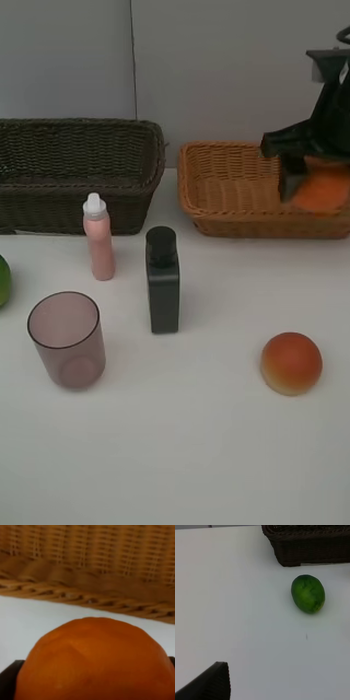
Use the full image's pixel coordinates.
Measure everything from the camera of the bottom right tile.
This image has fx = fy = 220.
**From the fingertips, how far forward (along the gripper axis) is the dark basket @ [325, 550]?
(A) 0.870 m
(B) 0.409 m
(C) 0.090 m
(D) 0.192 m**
(B)

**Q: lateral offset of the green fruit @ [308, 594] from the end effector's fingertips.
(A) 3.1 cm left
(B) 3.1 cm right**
(B)

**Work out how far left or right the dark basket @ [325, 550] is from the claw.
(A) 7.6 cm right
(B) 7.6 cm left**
(A)

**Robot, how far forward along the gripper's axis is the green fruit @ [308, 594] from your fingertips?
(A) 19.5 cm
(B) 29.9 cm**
(B)

